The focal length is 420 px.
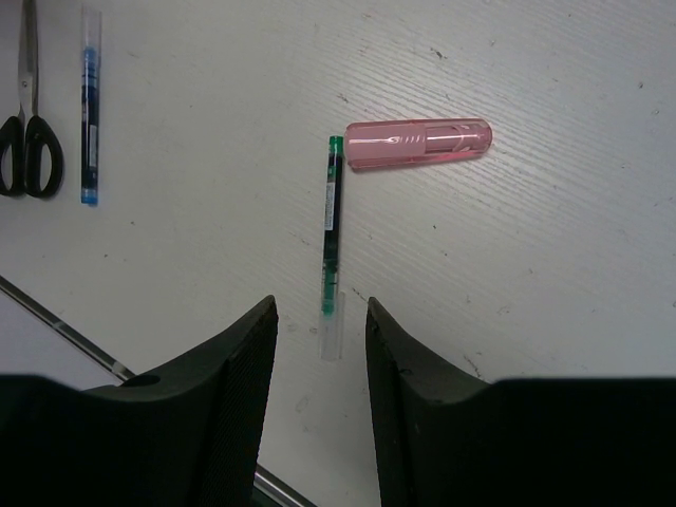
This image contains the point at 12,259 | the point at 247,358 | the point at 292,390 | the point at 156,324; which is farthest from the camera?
the point at 12,259

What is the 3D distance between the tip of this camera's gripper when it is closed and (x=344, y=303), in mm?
121

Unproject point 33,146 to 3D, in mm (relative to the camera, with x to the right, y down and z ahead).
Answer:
(-237, -88, 318)

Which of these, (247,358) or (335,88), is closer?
(247,358)

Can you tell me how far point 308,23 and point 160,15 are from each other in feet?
0.366

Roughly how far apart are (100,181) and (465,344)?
286 millimetres

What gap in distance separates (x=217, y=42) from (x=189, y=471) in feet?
0.943

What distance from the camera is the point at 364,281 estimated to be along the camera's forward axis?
265mm

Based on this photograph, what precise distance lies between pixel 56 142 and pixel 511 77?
32.7cm

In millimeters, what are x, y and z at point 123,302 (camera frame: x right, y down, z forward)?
(-163, 32, 312)

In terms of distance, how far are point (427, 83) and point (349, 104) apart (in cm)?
4.9

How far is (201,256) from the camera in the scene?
0.961 feet

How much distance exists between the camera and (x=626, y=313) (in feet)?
0.753

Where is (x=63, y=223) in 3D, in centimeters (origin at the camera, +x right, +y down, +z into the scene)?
(-21.5, -2.9, 32.1)

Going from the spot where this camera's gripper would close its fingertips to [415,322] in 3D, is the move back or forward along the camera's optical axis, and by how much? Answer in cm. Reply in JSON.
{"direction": "forward", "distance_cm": 11.0}

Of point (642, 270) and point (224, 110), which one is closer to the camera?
point (642, 270)

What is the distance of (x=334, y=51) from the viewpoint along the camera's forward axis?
0.260m

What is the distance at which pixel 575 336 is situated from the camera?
237 millimetres

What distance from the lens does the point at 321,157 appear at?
0.267 meters

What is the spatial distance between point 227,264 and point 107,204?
0.358ft

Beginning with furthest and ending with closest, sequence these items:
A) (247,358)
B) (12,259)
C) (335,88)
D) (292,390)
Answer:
(12,259), (292,390), (335,88), (247,358)

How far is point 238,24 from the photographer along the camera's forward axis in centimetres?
27.4

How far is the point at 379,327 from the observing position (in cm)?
11.1

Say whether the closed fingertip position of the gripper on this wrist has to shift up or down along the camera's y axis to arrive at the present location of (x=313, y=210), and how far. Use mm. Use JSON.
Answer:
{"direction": "up", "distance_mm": 49}

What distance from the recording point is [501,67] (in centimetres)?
23.7

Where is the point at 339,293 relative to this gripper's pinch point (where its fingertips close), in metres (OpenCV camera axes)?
(0.007, 0.005, 0.120)
